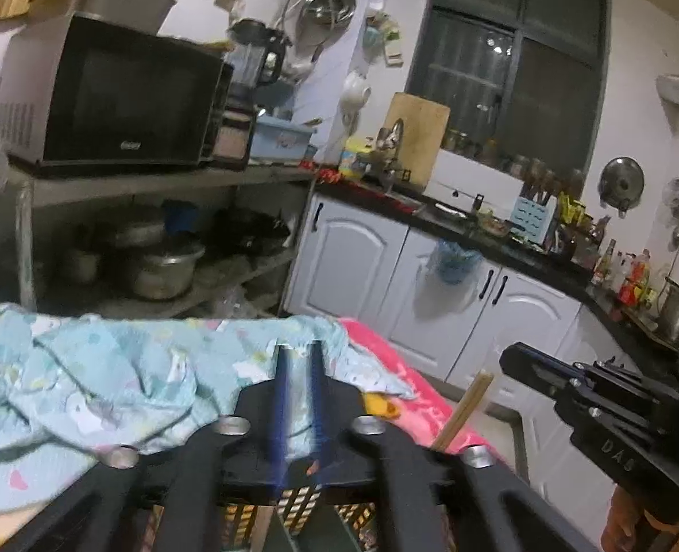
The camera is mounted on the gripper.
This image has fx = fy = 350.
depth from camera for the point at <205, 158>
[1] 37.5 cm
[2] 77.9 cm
[2]

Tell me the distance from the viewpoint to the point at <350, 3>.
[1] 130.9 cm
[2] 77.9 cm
[1]

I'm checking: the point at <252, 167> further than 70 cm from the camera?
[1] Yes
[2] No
[1]

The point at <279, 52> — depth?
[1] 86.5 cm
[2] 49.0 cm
[1]

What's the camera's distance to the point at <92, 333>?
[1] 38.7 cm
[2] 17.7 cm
[1]

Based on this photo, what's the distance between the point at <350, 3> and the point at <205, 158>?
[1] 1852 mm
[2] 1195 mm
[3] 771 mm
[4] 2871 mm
[2]

